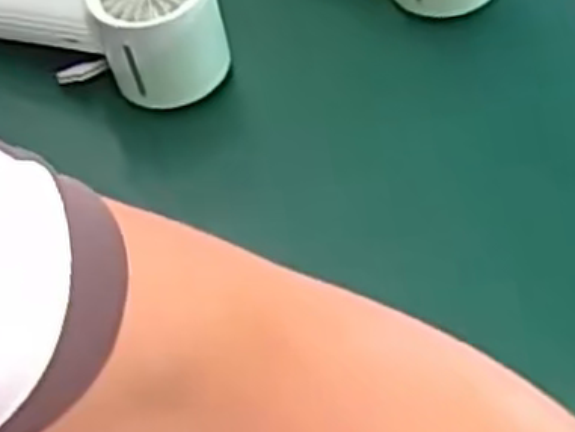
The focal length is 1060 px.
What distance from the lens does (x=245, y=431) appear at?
30.5 centimetres

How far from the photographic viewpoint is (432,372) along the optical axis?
0.30 meters

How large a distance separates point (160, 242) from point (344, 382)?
0.222ft

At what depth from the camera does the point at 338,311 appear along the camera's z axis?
312mm

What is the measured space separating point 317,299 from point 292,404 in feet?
0.10

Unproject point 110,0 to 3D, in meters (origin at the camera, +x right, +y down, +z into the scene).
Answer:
(-0.088, -0.107, 0.532)

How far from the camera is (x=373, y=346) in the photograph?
30.5 cm

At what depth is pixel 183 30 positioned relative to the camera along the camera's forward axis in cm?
52.1

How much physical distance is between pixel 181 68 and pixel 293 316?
262mm

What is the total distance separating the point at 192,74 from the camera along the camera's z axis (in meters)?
0.55

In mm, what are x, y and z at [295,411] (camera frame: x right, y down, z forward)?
(2, 56, 302)

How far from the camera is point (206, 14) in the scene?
527mm

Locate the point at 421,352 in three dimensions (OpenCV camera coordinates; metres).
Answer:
(0.039, 0.039, 0.307)

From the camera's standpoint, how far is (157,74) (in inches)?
21.28

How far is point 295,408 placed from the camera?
0.992 feet
